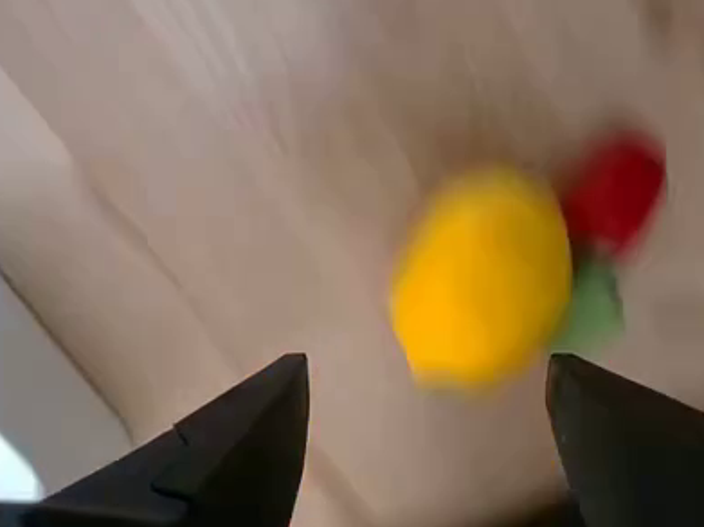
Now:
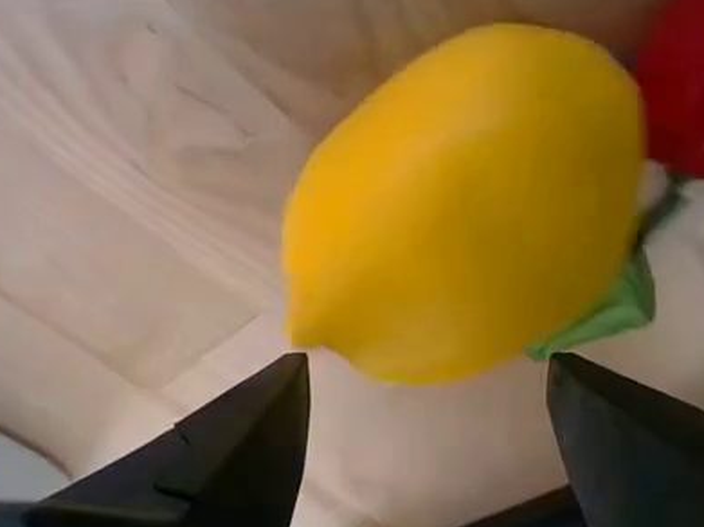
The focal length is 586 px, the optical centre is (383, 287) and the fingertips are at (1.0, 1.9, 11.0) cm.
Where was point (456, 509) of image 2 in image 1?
[460, 523]
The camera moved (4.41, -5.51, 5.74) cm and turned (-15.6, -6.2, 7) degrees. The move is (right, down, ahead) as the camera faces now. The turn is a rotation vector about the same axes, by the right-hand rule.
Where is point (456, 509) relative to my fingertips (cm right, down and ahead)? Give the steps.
Match in image 1: (460, 523)
Lens distortion: small
Without the rotation = (460, 523) rotated by (15.6, 6.2, -7) degrees = (536, 341)
Shift in y = 341 - 509 = -168 px
Pixels from centre = 341 - 287 = 54 px
Depth = (focal length × move down - pixels from centre × move ahead) / shift = (586 × (-5.51) - 54 × 5.74) / (-168) = (-3228.86 - 309.96) / (-168) = -3538.82 / (-168) = 21.1 cm
Right of the camera = (x - centre x) × depth / focal length = (456 - 383) × 21.1 / 586 = 2.6 cm
Down from the camera = (y - centre y) × depth / focal length = (509 - 287) × 21.1 / 586 = 8.0 cm
From the fingertips = (right, down, depth) - fingertips = (2.6, 8.0, 21.1) - (1.0, 1.9, 11.0) = (1.6, 6.1, 10.1) cm
Between the fingers? no
